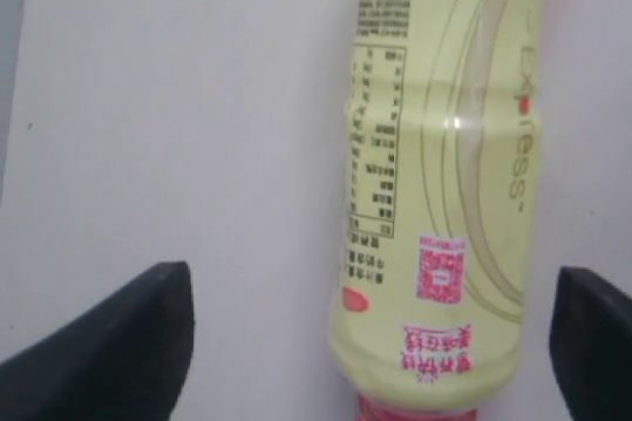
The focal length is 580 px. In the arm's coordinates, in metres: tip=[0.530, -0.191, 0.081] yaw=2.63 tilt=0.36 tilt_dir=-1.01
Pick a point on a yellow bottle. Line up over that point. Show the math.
Yellow bottle: pixel (441, 111)
Going straight down, the gripper lands at: (426, 241)
Error right in the picture ≈ 0.002 m
Error up in the picture ≈ 0.035 m
Picture right, in the arm's axes = (cos(yaw), sin(yaw)) = (cos(2.63), sin(2.63)) = (-0.872, 0.490)
Picture up, in the arm's axes = (-sin(yaw), cos(yaw)) = (-0.490, -0.872)
Move = error right × picture right + error up × picture up = 0.002 × (-0.872, 0.490) + 0.035 × (-0.490, -0.872) = (-0.019, -0.030) m
Target = tip + move = (0.530, -0.191) + (-0.019, -0.030) = (0.511, -0.221) m
Length of the move = √((-0.019)² + (-0.030)²) = 0.036 m
Lined up before moving (within 0.02 m)? 0.036 ≥ 0.02, so no
